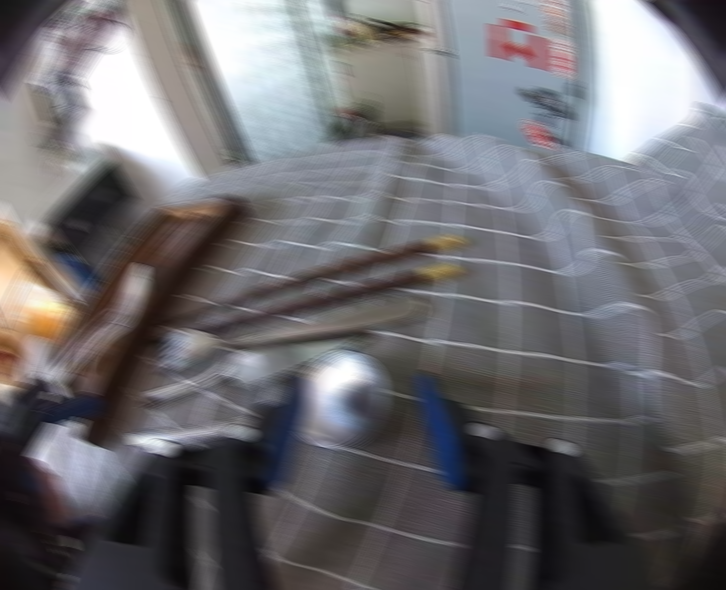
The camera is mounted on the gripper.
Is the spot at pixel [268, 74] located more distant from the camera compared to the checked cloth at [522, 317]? Yes.
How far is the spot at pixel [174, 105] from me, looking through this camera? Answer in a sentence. The z-distance from the camera to the spot at pixel [174, 105] is 18.1 inches.
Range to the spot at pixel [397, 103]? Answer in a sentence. The distance from the camera to the spot at pixel [397, 103] is 61.8 inches.
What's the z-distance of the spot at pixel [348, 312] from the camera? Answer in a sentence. The spot at pixel [348, 312] has a depth from the camera of 6.4 inches.
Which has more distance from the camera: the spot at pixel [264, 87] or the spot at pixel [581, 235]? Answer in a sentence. Of the spot at pixel [581, 235] and the spot at pixel [264, 87], the more distant from the viewpoint is the spot at pixel [264, 87].
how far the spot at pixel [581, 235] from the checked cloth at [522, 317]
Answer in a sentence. The segment joining the spot at pixel [581, 235] and the checked cloth at [522, 317] has a length of 2.5 inches.
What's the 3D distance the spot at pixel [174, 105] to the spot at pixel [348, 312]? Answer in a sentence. The straight-line distance between the spot at pixel [174, 105] and the spot at pixel [348, 312] is 30.5 inches.
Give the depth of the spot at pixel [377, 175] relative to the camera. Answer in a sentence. The photo places the spot at pixel [377, 175] at a depth of 10.1 inches.
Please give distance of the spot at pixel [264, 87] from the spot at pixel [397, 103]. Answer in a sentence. The vector from the spot at pixel [264, 87] to the spot at pixel [397, 103] has a length of 43.7 inches.
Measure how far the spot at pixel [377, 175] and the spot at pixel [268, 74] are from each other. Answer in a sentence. The distance separating the spot at pixel [377, 175] and the spot at pixel [268, 74] is roughly 44.1 inches.
